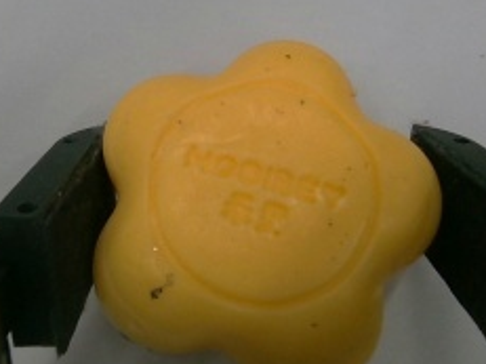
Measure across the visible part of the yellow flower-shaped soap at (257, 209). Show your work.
Physical size ≈ 5.2 cm
Edge pixels: (118, 200), (435, 222)
Apparent size = √((435 − 118)² + (222 − 200)²) = 318 px
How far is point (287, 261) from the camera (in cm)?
6.6
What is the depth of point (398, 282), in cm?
10.5
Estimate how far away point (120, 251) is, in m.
0.070
